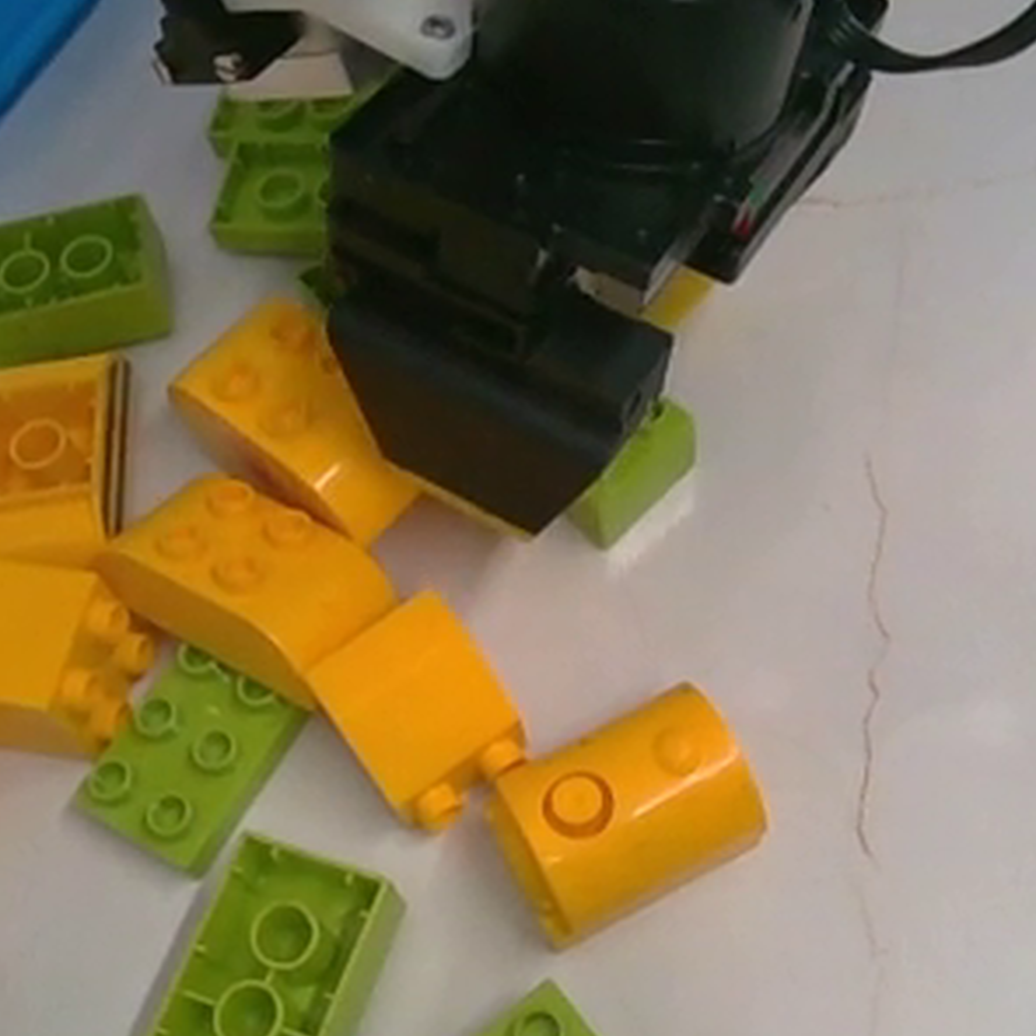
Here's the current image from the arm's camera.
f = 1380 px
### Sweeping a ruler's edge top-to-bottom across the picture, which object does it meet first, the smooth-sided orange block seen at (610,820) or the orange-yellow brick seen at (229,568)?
the orange-yellow brick

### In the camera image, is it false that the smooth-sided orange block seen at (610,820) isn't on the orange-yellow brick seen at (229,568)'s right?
yes

